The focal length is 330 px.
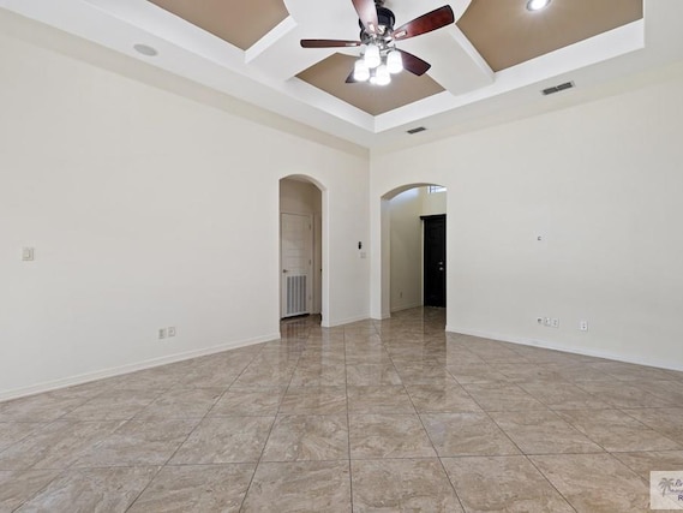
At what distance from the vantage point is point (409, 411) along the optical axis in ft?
9.01

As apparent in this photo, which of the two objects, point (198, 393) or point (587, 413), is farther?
point (198, 393)

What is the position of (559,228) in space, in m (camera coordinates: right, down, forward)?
(2.96, -0.37, 4.34)

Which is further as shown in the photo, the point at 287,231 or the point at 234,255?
the point at 287,231

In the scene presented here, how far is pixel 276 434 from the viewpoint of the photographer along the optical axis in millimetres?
2449

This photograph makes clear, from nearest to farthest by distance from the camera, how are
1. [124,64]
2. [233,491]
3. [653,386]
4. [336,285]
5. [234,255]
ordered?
1. [233,491]
2. [653,386]
3. [124,64]
4. [234,255]
5. [336,285]

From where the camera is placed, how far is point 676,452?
207cm

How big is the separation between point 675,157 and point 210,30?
17.2 ft

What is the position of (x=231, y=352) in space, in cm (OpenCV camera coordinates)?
(-146, 128, 447)

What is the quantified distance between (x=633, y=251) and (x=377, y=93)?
3906 mm

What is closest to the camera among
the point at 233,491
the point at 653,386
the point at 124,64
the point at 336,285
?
the point at 233,491

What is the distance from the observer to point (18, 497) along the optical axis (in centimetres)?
187

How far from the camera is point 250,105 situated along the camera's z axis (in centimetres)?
478

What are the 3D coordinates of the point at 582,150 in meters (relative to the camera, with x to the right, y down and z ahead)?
(3.12, -1.36, 4.13)

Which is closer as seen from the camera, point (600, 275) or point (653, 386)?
point (653, 386)

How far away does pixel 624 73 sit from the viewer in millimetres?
3693

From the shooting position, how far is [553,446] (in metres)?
2.19

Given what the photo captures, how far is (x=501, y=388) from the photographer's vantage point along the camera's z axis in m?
3.17

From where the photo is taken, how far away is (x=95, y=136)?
354cm

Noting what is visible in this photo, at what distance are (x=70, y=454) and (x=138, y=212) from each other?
7.99ft

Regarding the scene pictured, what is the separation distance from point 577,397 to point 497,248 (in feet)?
8.19

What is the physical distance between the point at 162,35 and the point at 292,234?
3.98 m

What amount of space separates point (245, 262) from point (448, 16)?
12.1 ft
